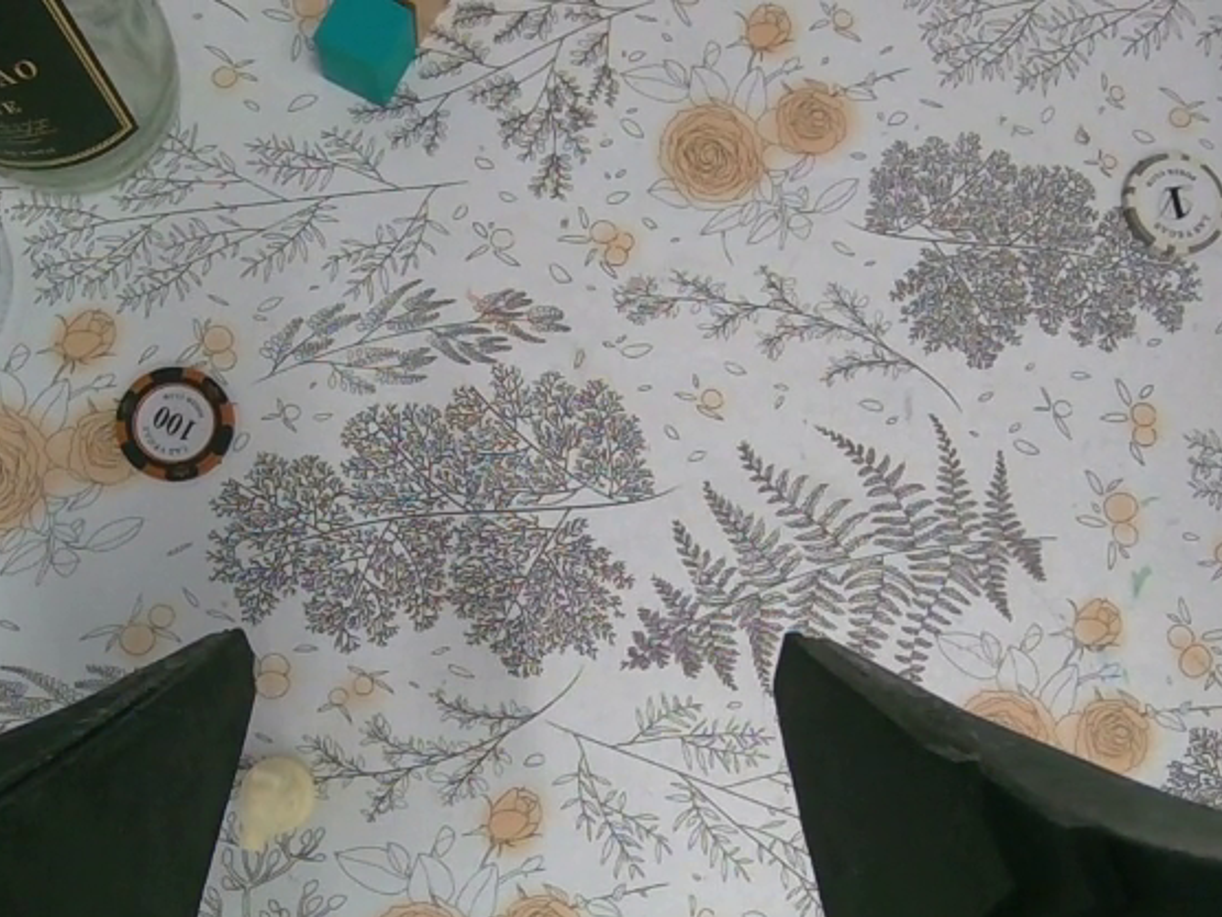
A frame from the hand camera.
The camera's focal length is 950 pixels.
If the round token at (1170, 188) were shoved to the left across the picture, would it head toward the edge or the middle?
The middle.
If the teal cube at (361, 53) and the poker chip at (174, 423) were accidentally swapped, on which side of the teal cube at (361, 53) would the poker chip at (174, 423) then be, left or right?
Right.
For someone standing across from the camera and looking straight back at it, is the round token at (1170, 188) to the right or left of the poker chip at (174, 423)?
Left.
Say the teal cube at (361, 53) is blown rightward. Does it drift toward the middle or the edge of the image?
The middle.
